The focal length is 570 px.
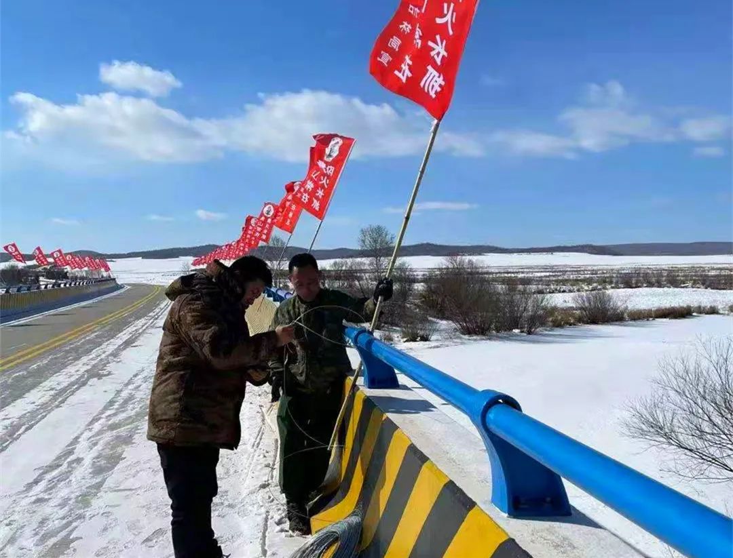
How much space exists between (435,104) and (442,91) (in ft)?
0.36

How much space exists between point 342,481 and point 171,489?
1.23 metres

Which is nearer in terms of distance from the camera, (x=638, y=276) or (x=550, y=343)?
(x=550, y=343)

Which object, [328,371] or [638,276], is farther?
[638,276]

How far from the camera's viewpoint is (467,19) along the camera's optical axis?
3.77m

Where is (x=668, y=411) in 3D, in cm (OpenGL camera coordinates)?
(486, -214, -925)

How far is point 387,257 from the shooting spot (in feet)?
101

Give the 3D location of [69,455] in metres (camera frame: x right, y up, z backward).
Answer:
(-3.16, -1.88, -6.12)

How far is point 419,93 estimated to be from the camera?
4258 millimetres

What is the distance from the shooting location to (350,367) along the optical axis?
460 cm

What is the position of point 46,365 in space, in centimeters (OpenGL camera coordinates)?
(-672, -181, -1206)

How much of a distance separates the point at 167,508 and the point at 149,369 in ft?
24.0

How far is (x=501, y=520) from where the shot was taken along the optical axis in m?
1.97

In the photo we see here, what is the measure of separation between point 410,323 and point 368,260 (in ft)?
41.3

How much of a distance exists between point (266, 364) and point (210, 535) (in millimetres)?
1015

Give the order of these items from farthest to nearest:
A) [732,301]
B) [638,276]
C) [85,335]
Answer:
[638,276]
[732,301]
[85,335]

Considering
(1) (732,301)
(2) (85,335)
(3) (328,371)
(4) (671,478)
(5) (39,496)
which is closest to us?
(3) (328,371)

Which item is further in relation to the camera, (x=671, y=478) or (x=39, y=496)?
(x=671, y=478)

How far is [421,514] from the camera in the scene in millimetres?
2461

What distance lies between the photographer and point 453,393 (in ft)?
7.69

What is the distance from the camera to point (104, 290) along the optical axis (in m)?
54.3

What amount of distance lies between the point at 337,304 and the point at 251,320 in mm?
9446

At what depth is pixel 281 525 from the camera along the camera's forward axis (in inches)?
165
